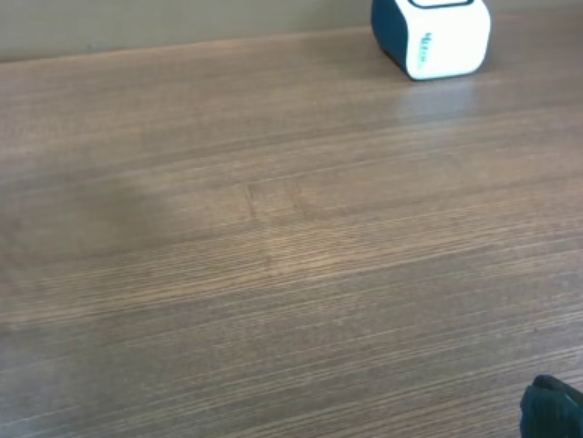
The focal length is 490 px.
From the camera's viewpoint, is pixel x=83, y=140 closer in than pixel x=345, y=39? -> yep
From the camera's viewpoint, is pixel x=89, y=204 closer in than pixel x=101, y=411? -> nope
From the camera's viewpoint, is pixel x=125, y=180 closer in than pixel x=138, y=266? -> nope
Are the camera and pixel x=403, y=240 separated by more than 20 centimetres? -> yep
